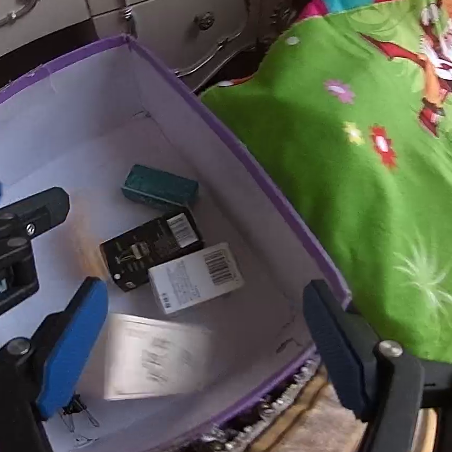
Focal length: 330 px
Prompt: Would a person carrying the teal box seen at <162, 186> over to the slim dental box seen at <85, 252> have to move it toward the right or the left side of the photo?
Response: left

Prompt: Horizontally in the photo, is the path from the slim dental box seen at <85, 252> to the purple storage box seen at <238, 152> to the right or to the left?
Response: right

Prompt: From this view, does the teal box seen at <162, 186> appear wider than 2 cm?
Response: yes

Prompt: Work out the camera-relative left/right, up/down and forward/back move that takes the black box seen at <151, 252> to the spot where the white barcoded box seen at <196, 279> is. Answer in centimeters.
Response: right by 3.7, down by 1.8, back by 1.2

Prompt: Relative to the photo, should the black box seen at <151, 252> be pushed down or up so it arrives at the purple storage box seen at <238, 152>?
Response: up

